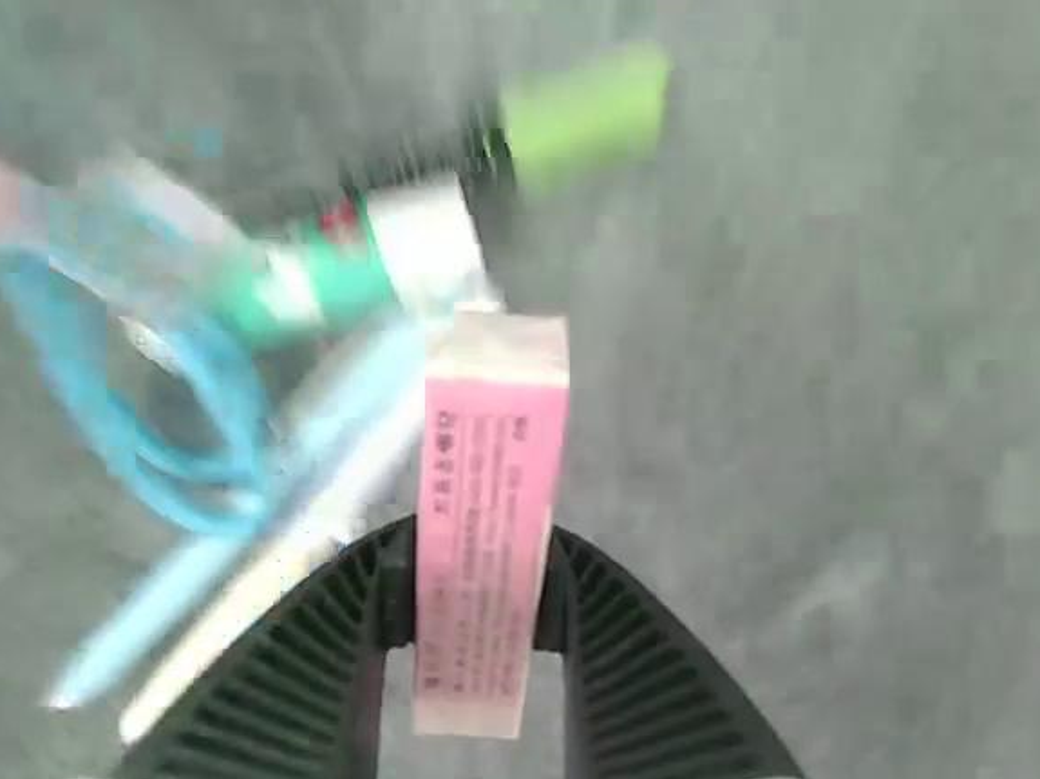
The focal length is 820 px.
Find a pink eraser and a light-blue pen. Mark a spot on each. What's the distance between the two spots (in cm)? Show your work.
Pink eraser: pixel (498, 367), depth ≈ 10.4 cm
Light-blue pen: pixel (364, 389), depth ≈ 20.6 cm
Difference across the image ≈ 3.4 cm
Depth difference = 20.6 - 10.4 = 10.2 cm
Distance = √(difference across the image² + depth difference²) = √(3.4² + 10.2²) = 10.8 cm
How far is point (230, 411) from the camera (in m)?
0.200
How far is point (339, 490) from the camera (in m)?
0.205
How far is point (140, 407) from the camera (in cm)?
20.8
